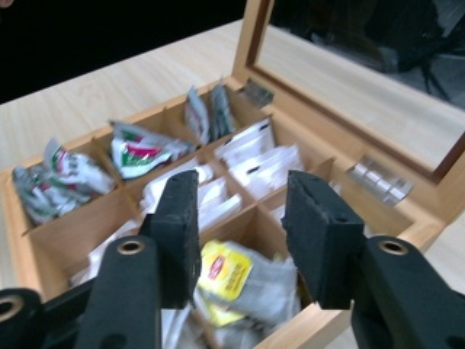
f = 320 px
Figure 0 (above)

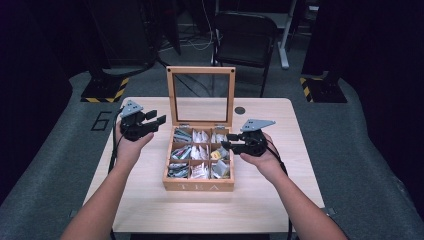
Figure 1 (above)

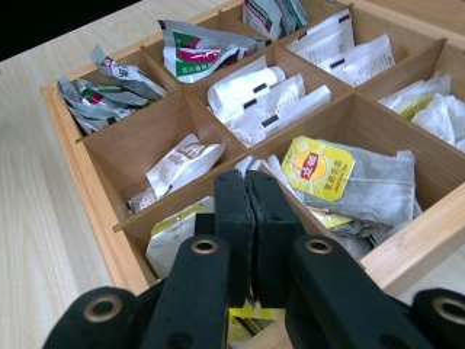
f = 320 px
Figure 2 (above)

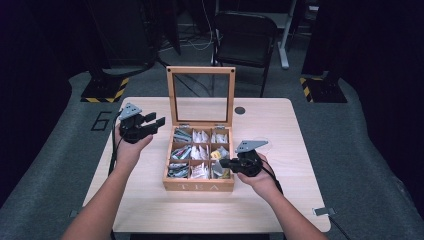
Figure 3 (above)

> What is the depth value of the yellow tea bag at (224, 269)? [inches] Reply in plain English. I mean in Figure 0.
I'd estimate 7.6 in.
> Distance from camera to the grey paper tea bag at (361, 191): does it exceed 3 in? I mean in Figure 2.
yes
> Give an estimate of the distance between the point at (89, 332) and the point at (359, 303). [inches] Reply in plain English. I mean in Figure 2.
1.8 in or so.
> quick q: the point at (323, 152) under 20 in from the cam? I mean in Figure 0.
yes
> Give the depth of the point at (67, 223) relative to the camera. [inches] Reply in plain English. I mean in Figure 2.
The depth is 9.2 in.
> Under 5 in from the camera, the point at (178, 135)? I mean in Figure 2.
no
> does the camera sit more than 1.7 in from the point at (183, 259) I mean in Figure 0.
yes
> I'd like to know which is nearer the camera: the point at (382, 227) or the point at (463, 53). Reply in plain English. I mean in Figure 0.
Closer: the point at (463, 53)
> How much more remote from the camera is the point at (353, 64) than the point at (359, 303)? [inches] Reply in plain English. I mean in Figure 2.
It's 5.9 in farther away.
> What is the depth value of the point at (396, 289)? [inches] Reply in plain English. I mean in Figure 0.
Its depth is about 2.2 in.
